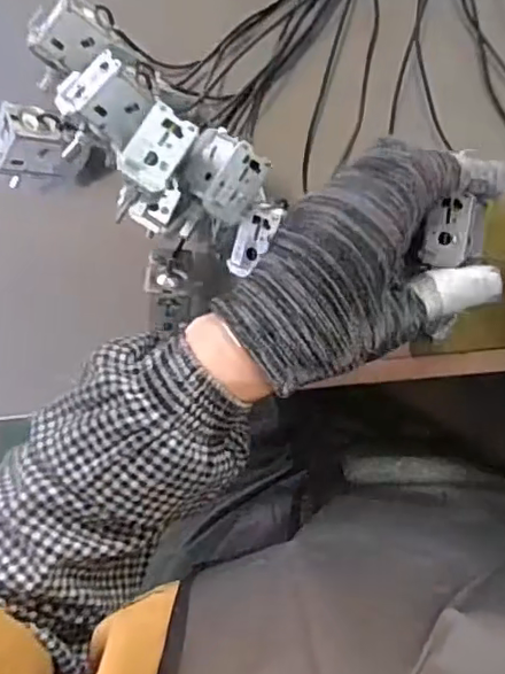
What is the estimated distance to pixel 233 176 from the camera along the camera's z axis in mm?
328

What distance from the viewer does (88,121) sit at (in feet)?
1.17

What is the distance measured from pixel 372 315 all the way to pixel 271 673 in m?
0.15

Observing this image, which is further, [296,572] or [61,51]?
[61,51]

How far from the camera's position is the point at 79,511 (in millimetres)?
305

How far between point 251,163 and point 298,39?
0.387ft

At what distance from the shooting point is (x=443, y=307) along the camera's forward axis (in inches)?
12.26

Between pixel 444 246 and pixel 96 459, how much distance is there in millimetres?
190

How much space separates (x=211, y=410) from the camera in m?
0.30

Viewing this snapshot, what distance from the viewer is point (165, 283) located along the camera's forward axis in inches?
14.68

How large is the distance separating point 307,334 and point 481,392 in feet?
0.73

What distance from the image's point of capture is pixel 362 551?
0.28 m

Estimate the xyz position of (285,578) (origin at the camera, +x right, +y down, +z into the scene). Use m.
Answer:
(0.015, 0.095, 0.261)

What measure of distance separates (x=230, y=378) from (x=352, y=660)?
0.13 metres

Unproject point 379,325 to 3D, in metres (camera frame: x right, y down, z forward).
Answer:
(0.059, -0.005, 0.296)

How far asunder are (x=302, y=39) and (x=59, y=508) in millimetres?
293

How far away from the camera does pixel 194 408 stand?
299 millimetres

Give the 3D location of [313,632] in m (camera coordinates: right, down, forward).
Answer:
(0.023, 0.104, 0.230)

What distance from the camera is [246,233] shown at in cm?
34.7

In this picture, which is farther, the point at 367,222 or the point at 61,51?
the point at 61,51
